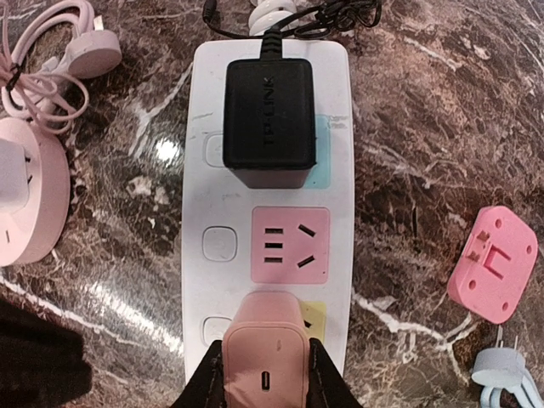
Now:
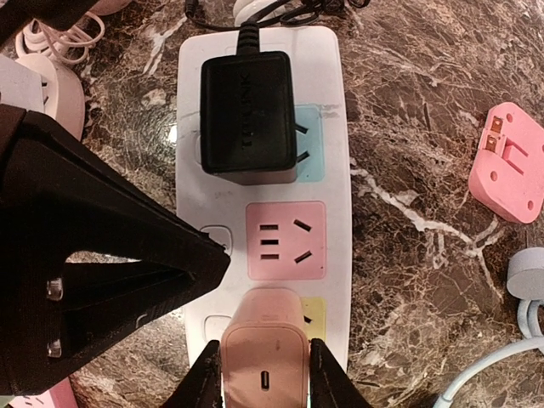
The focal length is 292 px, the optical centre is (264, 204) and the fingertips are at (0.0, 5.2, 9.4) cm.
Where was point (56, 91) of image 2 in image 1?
[40, 170]
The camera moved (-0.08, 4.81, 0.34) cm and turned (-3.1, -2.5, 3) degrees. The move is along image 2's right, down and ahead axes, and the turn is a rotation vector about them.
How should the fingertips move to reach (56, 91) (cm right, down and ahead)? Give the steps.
Match in image 1: (40, 170)
Lens distortion: too large to triangulate
Depth by eye ≈ 13.5 cm
Right of the camera ≈ -12.5 cm
Down from the camera ≈ -6.8 cm
Offset = (right, down, depth) − fingertips = (-12.5, -6.8, 13.5) − (0.0, 5.2, 9.4) = (-12.5, -12.0, 4.1) cm
Would closing now pinch that exact spot? no
